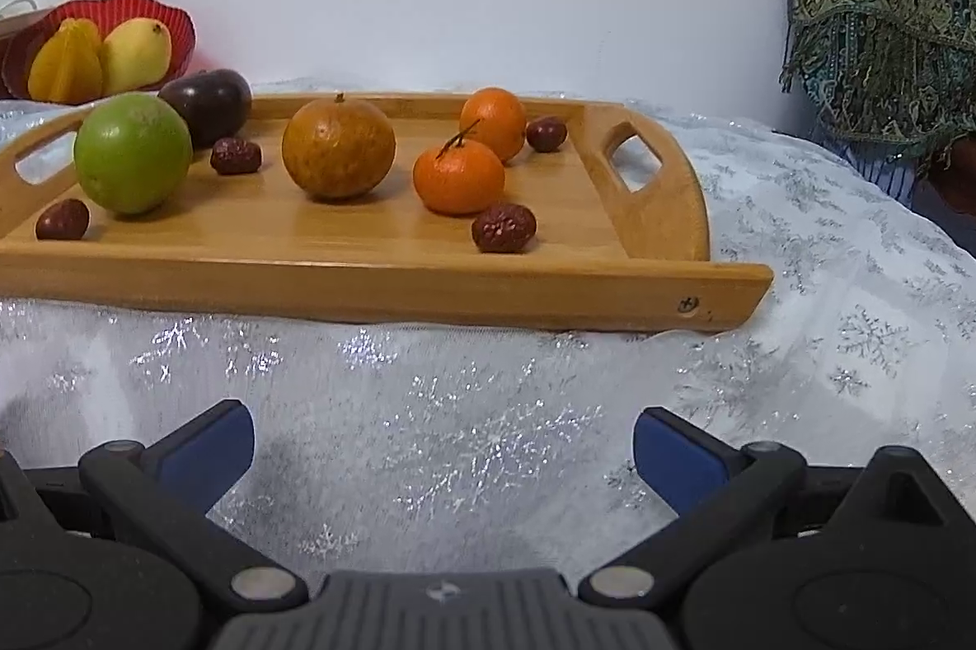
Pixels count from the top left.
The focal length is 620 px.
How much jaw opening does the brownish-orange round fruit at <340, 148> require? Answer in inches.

2.1

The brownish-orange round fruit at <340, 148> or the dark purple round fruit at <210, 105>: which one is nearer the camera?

brownish-orange round fruit

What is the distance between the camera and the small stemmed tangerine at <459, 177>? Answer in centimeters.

26.4

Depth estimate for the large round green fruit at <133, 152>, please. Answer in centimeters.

24.8

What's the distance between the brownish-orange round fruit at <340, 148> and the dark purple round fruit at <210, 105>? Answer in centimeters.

13.9

